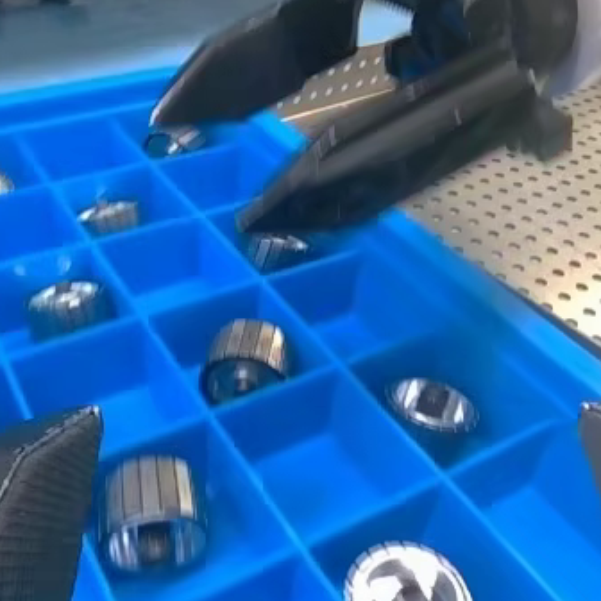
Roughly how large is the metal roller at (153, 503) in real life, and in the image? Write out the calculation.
Real span ≈ 3.5 cm
Edge pixels: (153, 457), (153, 569)
Span in the image = 569 - 457 = 112 px
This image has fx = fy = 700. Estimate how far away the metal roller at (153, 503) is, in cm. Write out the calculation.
Depth = focal length × real span / span in the image = 700 × 3.5 / 112 = 21.9 cm
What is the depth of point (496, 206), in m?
0.427
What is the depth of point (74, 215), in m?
0.323
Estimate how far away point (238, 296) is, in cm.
28.6
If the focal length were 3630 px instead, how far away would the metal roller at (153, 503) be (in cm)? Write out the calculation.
Depth = focal length × real span / span in the image = 3630 × 3.5 / 112 = 113.4 cm
